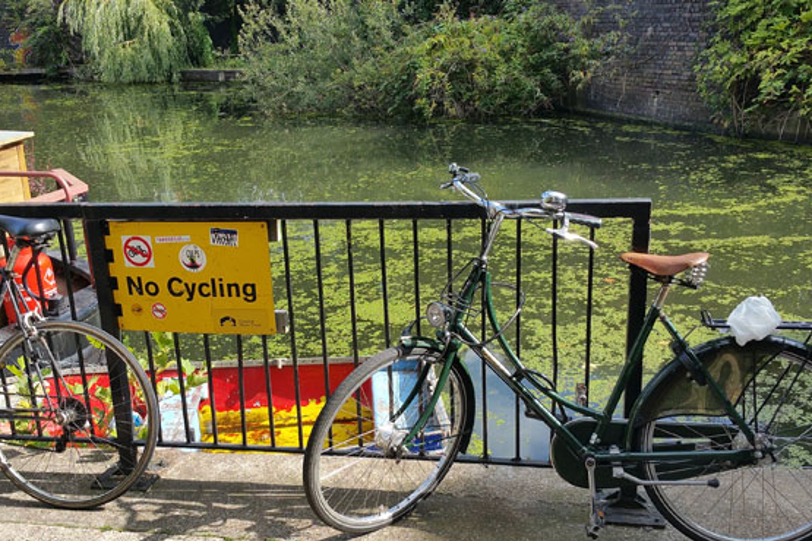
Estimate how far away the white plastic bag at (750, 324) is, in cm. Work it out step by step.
Opposite edges: (730, 335), (773, 305)
Physical size: about 14.5 cm
Size in the image = sqrt((773 - 730)^2 + (335 - 305)^2) = 52 px
Focal length: about 850 px
Distance = focal length * physical size / size in the image = 850 * 14.5 / 52 = 237.0 cm
